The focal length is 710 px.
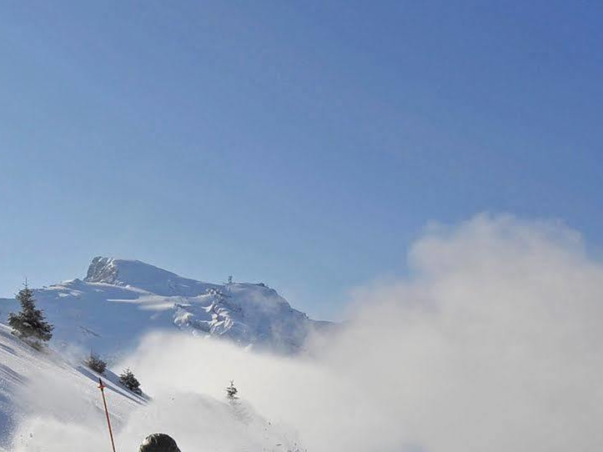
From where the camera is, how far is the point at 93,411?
12279 millimetres

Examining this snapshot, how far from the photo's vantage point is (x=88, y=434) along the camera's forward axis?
340 inches

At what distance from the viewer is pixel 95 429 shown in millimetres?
9763

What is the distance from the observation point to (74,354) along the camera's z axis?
79.8 feet
